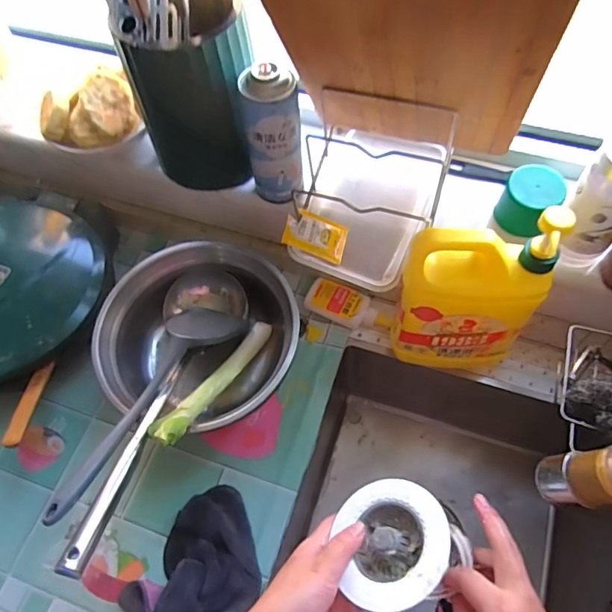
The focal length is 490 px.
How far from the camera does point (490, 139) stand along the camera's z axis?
0.560 m

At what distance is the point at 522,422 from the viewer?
813mm

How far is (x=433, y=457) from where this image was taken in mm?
837

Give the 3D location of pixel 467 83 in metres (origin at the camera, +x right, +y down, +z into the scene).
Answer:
(0.150, -0.206, 0.456)

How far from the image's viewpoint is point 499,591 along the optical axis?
1.277 feet

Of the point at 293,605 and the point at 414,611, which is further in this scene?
the point at 414,611

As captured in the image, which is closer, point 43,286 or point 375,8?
point 375,8

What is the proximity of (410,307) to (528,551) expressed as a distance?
49.9 cm

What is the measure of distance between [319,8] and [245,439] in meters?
0.497

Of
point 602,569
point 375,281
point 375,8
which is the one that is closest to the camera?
point 375,8

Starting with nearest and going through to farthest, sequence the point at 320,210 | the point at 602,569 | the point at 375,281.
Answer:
the point at 375,281 → the point at 320,210 → the point at 602,569

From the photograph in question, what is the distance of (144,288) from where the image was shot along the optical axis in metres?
0.660

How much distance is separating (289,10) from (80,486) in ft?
1.594

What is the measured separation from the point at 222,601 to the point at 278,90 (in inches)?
22.00

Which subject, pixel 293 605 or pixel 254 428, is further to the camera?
pixel 254 428

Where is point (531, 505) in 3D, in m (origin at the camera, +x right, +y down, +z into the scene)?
(0.367, 0.324, 0.799)

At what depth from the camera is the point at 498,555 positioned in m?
0.418

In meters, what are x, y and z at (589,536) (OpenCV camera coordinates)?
(0.421, 0.343, 0.729)

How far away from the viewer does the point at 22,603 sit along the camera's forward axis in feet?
1.952

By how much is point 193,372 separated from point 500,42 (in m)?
0.499

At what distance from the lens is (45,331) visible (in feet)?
2.150

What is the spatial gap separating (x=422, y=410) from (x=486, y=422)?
111mm

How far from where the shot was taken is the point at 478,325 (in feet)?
1.852
